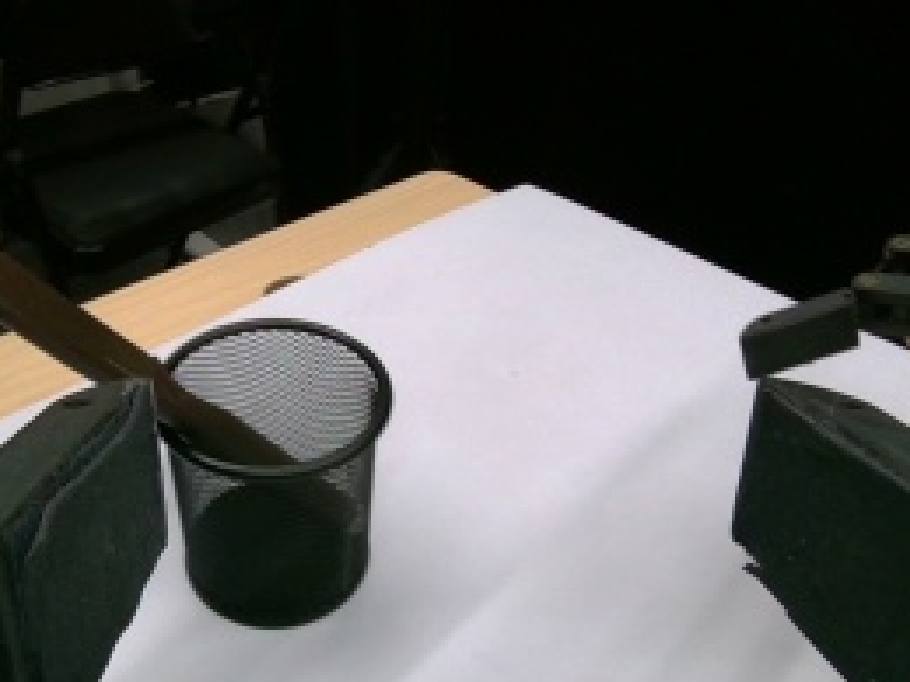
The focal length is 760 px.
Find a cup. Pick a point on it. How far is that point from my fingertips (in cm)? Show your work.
Where the fingertips would meet: pixel (471, 463), depth ≈ 11.2 cm
Cup: pixel (274, 519), depth ≈ 27.6 cm
Forward = object depth - fingertip depth = 27.6 - 11.2 = 16.4 cm
Right of the fingertips ≈ -5.5 cm
Down from the fingertips ≈ 3.0 cm
Total distance = √(forward² + right² + down²) = √(16.4² + (-5.5)² + 3.0²) = 17.6 cm
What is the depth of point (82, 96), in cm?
141.5
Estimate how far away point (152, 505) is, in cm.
9.8
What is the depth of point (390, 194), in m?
0.68
